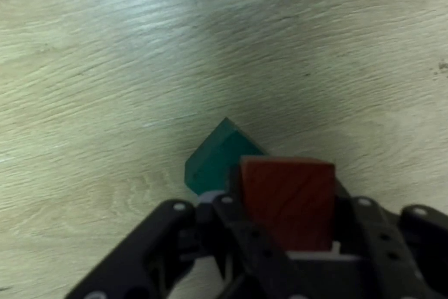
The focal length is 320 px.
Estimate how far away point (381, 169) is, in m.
0.272
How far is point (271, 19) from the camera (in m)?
0.232
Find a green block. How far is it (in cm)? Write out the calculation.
Position in the image: (221, 158)
Edges: (194, 192), (247, 135)
Size in pixels = √((247 − 194)² + (192 − 135)²) = 78 px
Physical size ≈ 5.4 cm
Depth = focal length × physical size ÷ size in pixels = 320 × 5.4 ÷ 78 = 22.2 cm
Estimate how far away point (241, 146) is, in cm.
21.0
